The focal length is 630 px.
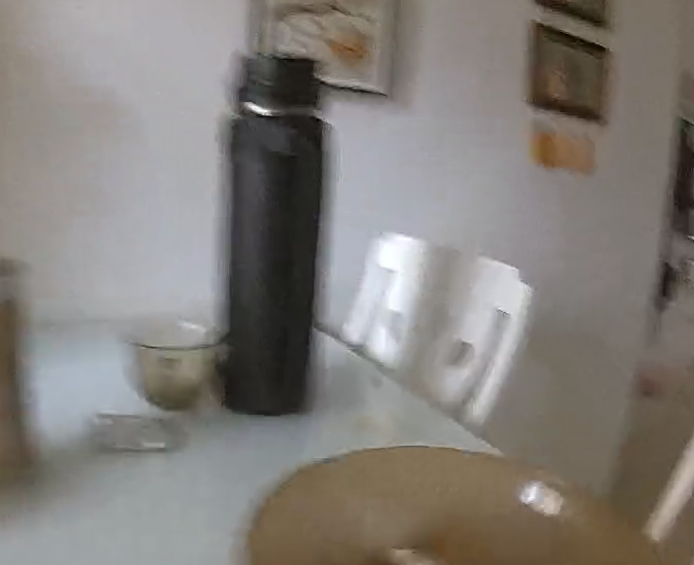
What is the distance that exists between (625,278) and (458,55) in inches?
30.80

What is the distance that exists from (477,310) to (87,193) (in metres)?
0.63

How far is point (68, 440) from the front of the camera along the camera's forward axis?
22.54 inches

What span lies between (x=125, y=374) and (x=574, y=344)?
3.928 feet

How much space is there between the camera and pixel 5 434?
466 millimetres

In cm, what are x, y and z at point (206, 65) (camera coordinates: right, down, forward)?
(-22.5, -37.7, 101.7)

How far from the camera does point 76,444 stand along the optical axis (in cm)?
56.9

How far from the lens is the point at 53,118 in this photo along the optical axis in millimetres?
911

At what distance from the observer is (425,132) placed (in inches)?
49.06

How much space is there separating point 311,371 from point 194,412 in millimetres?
137

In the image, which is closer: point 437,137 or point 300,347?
point 300,347

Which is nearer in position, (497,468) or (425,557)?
(425,557)

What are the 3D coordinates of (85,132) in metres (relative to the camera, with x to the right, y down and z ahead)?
(-0.406, -0.258, 0.942)

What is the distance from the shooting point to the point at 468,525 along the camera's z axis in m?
0.44

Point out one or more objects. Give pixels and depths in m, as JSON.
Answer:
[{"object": "tall black flask", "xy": [269, 244], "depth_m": 0.642}, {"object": "brown plate", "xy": [382, 543], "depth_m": 0.427}]

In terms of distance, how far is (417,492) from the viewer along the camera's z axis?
0.46 metres

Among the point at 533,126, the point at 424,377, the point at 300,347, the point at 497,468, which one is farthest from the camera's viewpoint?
the point at 533,126

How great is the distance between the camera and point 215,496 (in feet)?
1.66
